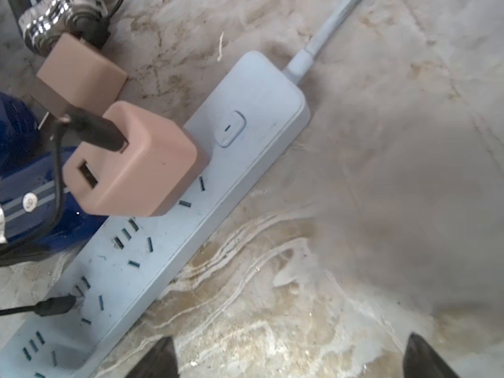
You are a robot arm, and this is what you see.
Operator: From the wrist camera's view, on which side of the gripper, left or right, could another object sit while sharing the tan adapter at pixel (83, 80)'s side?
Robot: left
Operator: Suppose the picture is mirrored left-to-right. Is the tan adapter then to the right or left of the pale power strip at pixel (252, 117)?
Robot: right
